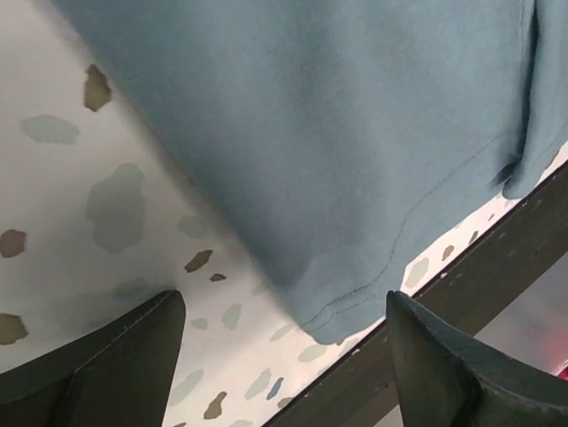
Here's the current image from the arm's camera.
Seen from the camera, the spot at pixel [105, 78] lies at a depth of 10cm.
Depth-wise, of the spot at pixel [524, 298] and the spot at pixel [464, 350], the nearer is the spot at pixel [464, 350].
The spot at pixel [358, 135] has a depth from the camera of 15cm.
